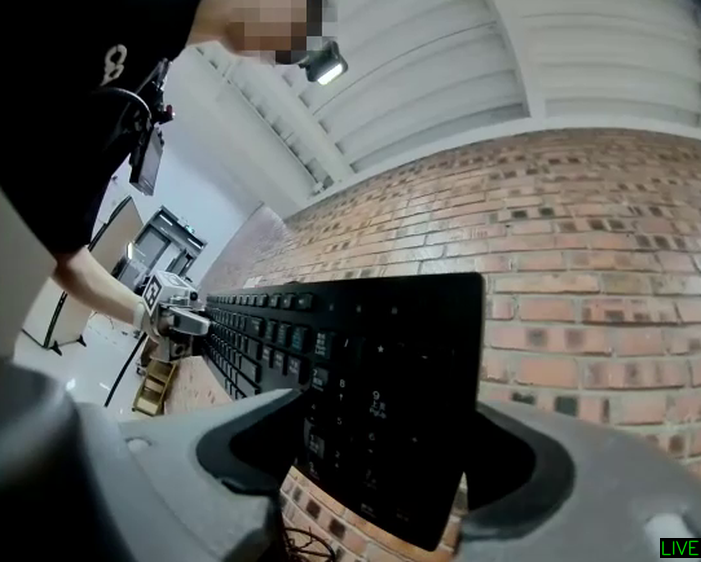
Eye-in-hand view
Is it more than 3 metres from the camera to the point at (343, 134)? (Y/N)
N
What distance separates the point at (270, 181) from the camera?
Approximately 1.76 metres
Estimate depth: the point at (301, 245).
Approximately 1.24 metres
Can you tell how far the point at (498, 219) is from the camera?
Approximately 0.46 metres
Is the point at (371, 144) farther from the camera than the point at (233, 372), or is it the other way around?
The point at (371, 144)
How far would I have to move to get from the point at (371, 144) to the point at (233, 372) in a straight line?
Approximately 1.86 metres
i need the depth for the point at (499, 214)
Approximately 0.47 metres
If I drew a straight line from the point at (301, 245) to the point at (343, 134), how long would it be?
Approximately 1.11 metres
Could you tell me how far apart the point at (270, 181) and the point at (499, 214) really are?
Approximately 1.91 metres
